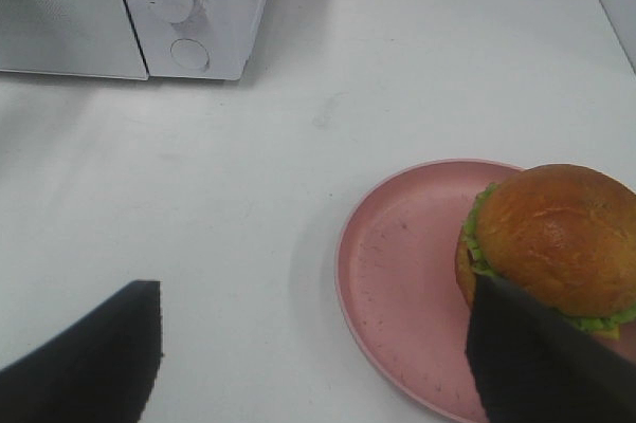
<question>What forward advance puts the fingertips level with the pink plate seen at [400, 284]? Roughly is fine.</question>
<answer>235 mm</answer>
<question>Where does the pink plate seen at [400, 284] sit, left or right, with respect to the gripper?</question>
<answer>right</answer>
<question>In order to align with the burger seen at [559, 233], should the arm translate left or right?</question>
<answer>right</answer>
